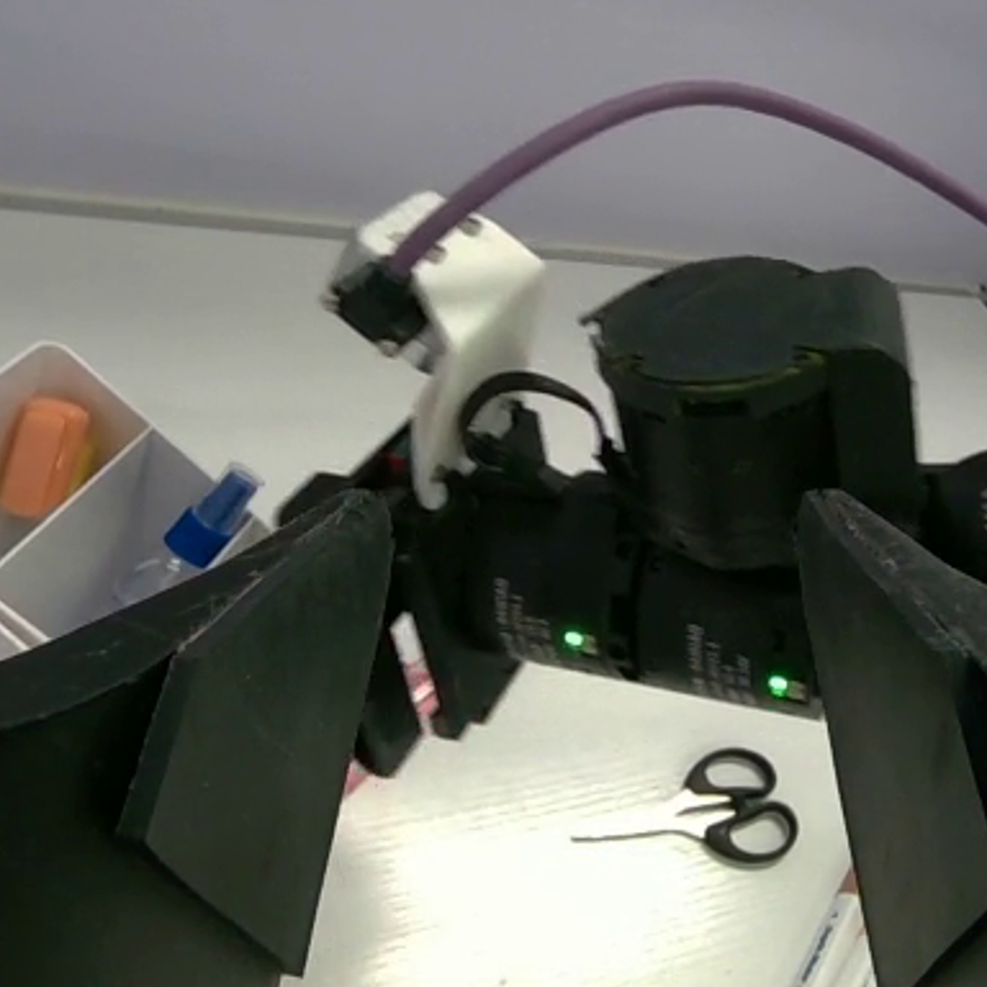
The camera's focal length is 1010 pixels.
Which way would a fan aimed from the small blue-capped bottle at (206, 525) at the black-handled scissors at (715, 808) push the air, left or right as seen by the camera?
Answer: right
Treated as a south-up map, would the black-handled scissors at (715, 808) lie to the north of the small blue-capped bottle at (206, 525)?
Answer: yes
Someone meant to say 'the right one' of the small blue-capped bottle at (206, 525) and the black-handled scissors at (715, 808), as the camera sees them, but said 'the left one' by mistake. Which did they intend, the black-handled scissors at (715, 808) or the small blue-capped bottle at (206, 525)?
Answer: the black-handled scissors
